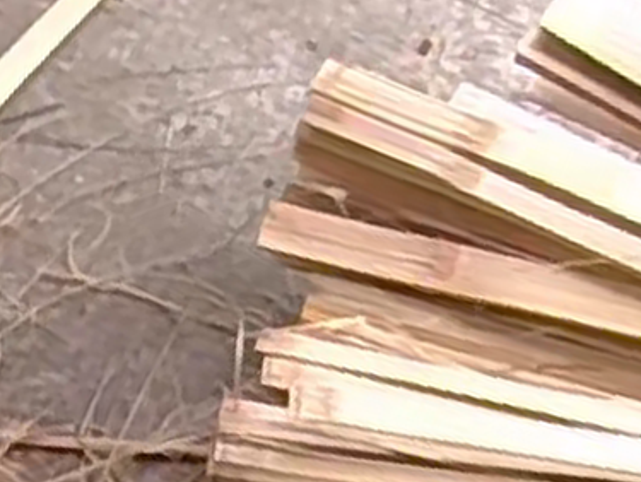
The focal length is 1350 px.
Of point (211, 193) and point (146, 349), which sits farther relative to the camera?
point (211, 193)

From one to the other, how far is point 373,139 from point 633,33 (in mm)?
182

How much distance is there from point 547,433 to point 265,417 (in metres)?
0.172

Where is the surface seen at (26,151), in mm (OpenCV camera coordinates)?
(-231, -71, 1047)

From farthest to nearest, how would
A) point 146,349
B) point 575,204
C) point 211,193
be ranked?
1. point 211,193
2. point 146,349
3. point 575,204

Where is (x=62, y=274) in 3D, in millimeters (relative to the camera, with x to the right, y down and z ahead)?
(-191, 24, 986)

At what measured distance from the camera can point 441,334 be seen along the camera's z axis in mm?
873

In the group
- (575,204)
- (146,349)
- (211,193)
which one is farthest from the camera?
(211,193)

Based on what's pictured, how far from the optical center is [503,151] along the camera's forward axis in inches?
34.04

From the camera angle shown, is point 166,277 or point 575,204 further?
point 166,277

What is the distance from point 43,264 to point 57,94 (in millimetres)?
162

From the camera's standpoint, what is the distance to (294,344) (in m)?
0.846

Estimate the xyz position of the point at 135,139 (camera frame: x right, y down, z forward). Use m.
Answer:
(-0.146, -0.081, 1.063)

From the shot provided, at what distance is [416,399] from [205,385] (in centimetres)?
17.1

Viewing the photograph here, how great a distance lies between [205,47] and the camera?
1.128 meters

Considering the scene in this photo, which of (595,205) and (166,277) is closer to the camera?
(595,205)

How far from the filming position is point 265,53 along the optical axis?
112.7cm

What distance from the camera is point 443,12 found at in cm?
117.0

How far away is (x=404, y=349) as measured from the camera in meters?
0.856

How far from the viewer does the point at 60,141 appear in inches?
41.52

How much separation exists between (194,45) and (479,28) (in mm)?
240

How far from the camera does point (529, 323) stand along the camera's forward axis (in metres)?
0.869

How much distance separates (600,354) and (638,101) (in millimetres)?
168
